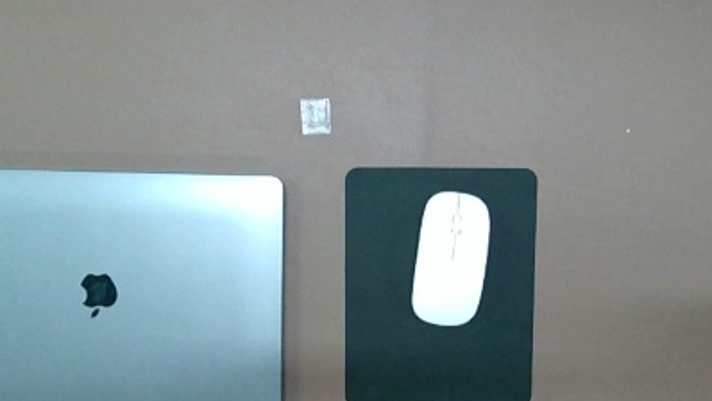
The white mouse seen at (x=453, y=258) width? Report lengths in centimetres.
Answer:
5.8 centimetres.
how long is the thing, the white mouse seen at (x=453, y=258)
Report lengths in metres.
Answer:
0.113 metres.
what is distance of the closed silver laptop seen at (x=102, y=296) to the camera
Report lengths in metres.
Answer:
0.582 metres.
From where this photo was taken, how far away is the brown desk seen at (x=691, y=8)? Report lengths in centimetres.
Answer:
57.6 centimetres.
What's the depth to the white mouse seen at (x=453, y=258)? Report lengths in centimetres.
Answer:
59.3 centimetres.
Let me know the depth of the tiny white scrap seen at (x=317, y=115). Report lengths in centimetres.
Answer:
57.9 centimetres.
